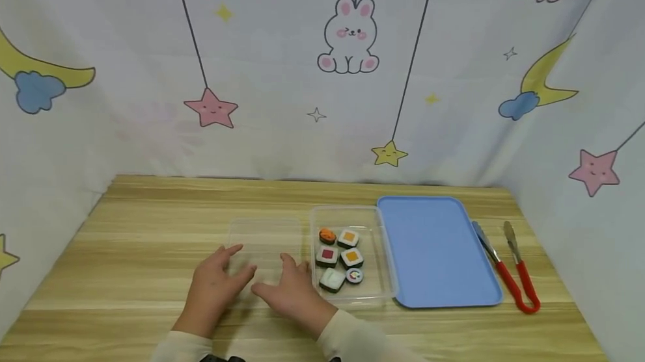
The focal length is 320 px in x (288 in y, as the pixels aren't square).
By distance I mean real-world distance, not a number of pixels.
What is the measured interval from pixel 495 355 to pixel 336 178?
530 millimetres

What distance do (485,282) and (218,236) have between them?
0.545m

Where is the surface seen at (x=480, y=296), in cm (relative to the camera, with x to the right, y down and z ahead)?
(30.4, 24.8, 58.3)

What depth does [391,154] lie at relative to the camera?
76.5 centimetres

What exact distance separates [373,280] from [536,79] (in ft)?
1.836

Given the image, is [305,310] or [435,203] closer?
[305,310]

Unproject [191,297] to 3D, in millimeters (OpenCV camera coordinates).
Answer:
(-201, 202, 506)

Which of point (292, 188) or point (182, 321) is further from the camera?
point (292, 188)

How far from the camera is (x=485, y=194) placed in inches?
32.03

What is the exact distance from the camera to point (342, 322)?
0.431 metres

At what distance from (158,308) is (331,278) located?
0.965 ft

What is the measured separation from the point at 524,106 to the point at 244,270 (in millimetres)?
683

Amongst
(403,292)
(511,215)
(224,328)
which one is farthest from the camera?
(511,215)

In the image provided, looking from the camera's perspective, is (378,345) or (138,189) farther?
(138,189)

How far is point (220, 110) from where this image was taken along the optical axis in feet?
2.265

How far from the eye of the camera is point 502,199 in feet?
2.640

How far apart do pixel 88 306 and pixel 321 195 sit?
19.05 inches

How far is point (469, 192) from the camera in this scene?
81.5 centimetres

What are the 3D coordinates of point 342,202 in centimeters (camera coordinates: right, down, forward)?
(4.9, 5.7, 75.0)

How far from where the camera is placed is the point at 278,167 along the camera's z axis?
79.3cm

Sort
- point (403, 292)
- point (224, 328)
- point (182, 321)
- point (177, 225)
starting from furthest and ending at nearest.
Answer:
point (177, 225), point (403, 292), point (224, 328), point (182, 321)

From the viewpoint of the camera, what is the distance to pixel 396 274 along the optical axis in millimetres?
609

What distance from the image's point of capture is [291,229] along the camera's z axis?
2.239ft
